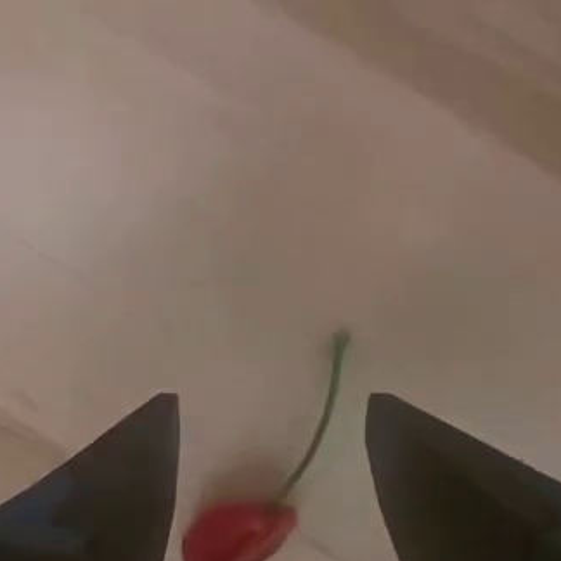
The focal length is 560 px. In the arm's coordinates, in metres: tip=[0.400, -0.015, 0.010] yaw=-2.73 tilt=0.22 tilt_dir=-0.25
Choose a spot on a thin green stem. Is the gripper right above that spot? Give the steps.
Thin green stem: at (341, 338)
Spot straight below the gripper: (288, 377)
Gap right in the picture ~ 0.012 m
Gap up in the picture ~ 0.010 m
Picture right, in the arm's axes = (cos(yaw), sin(yaw)) = (cos(-2.73), sin(-2.73)) = (-0.916, -0.400)
Picture up, in the arm's axes = (-sin(yaw), cos(yaw)) = (0.400, -0.916)
Move = gap right * picture right + gap up * picture up = 0.012 * (-0.916, -0.400) + 0.010 * (0.400, -0.916) = (-0.007, -0.014) m
Target = tip + move = (0.400, -0.015) + (-0.007, -0.014) = (0.393, -0.029) m
Distance to move = sqrt((-0.007)**2 + (-0.014)**2) = 0.016 m
Lined up (within 0.02 m)? 0.016 < 0.02, so yes
